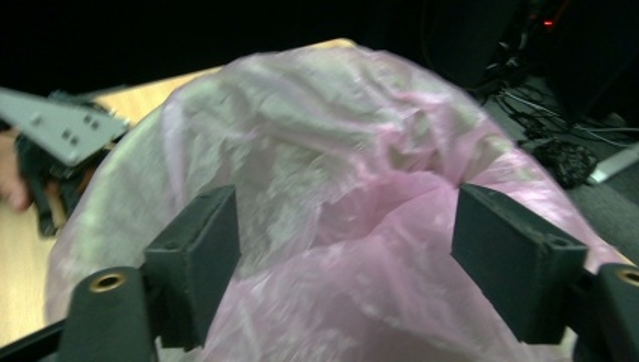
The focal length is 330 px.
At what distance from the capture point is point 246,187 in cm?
18.2

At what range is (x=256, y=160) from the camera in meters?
0.18

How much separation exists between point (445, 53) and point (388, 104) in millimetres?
1534

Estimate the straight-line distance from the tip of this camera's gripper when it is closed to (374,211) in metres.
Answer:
0.09

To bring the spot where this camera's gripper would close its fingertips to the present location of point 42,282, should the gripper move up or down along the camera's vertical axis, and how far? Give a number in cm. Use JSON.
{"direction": "down", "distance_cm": 8.6}

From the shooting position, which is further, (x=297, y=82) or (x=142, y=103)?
(x=142, y=103)

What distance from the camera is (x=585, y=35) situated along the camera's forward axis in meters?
1.40

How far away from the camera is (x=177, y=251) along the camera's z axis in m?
0.06

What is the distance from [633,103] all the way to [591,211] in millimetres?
703

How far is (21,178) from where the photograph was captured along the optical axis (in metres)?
0.28

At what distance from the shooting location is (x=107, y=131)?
0.27 m

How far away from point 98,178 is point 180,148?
3.8 centimetres

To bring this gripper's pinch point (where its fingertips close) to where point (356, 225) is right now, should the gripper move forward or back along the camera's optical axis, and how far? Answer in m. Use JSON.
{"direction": "forward", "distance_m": 0.081}

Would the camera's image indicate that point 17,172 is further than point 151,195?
Yes

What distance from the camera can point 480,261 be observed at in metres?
0.09

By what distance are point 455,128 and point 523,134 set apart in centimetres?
160.5

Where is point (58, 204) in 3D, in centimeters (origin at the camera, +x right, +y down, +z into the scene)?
(-23.6, 2.0, 29.4)

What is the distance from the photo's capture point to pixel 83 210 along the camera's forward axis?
0.13 meters

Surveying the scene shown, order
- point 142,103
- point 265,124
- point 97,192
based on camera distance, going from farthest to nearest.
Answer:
point 142,103, point 265,124, point 97,192

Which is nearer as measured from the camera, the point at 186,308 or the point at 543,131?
the point at 186,308

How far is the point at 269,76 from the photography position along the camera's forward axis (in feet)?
0.60

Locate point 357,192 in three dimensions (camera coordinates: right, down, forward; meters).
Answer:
(0.023, 0.006, 0.187)

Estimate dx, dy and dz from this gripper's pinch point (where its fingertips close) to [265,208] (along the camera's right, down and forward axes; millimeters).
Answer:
(-39, 7, 73)

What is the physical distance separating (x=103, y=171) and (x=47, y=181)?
206 mm

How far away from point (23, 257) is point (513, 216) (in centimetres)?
41.5

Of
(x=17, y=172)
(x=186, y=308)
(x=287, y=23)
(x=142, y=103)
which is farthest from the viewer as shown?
(x=287, y=23)

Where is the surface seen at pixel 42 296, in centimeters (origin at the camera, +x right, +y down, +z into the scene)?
(-25.0, 10.4, 29.5)
